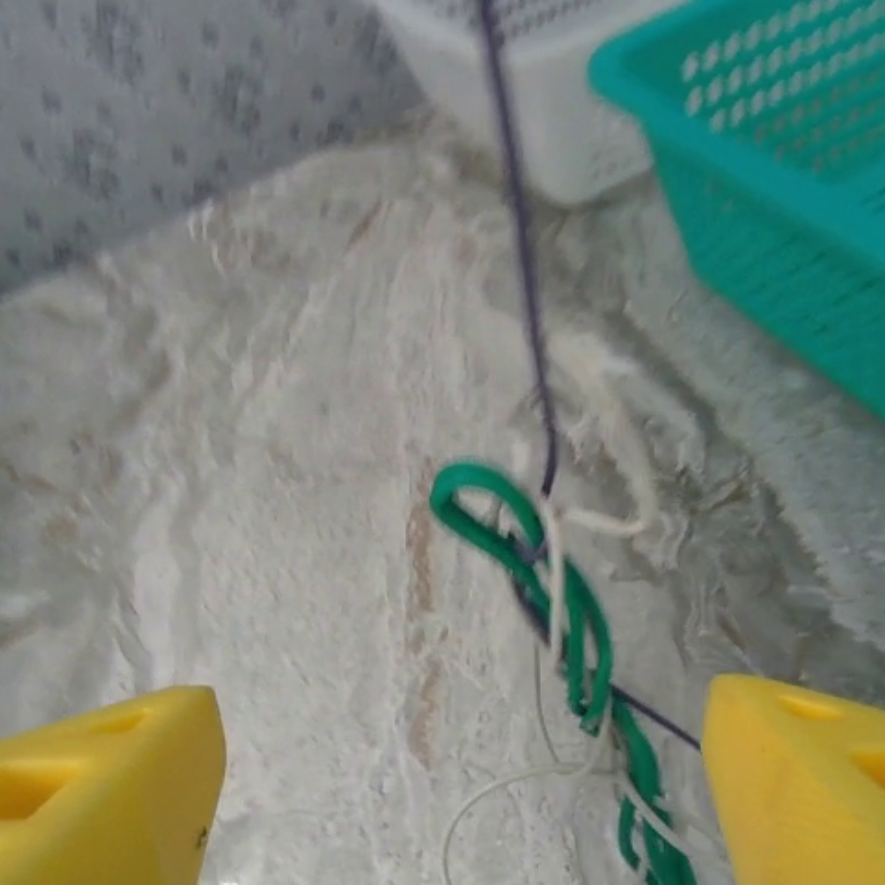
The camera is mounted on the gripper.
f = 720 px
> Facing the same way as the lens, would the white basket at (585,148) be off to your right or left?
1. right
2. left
1.
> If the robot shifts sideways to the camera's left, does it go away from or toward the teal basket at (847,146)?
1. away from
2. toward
1.
